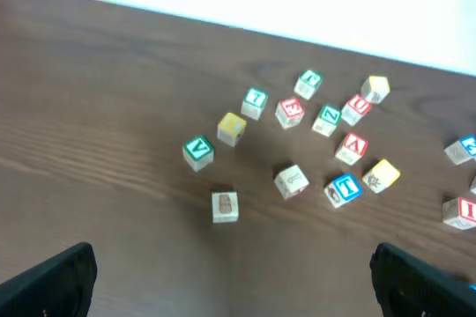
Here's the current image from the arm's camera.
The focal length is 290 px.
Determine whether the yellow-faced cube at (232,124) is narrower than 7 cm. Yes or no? Yes.
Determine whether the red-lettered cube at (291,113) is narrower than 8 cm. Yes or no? Yes.
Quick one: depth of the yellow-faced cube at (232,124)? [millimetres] I'd estimate 396 mm.
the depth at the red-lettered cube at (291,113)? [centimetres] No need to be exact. Close to 41 cm.
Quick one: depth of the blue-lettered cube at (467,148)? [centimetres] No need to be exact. The depth is 42 cm.
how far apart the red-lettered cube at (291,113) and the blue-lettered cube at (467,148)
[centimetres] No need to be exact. Around 27 cm, point to point.
